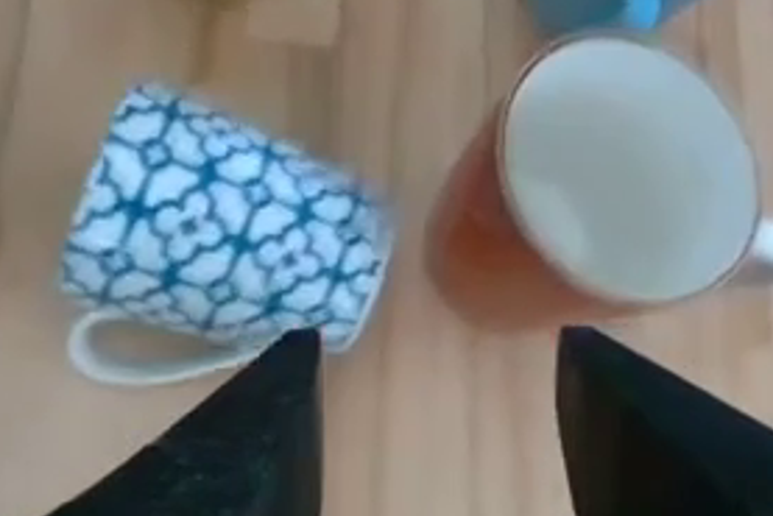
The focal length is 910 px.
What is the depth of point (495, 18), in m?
0.440
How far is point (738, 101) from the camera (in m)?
0.457
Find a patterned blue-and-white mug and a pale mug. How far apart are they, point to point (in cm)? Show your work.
Patterned blue-and-white mug: pixel (233, 241), depth ≈ 29.6 cm
Pale mug: pixel (598, 218), depth ≈ 29.1 cm
Gap across the image ≈ 11.8 cm
Depth gap = 29.6 - 29.1 = 0.5 cm
Total distance = √(gap across the image² + depth gap²) = √(11.8² + 0.5²) = 11.8 cm
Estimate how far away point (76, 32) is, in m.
0.392
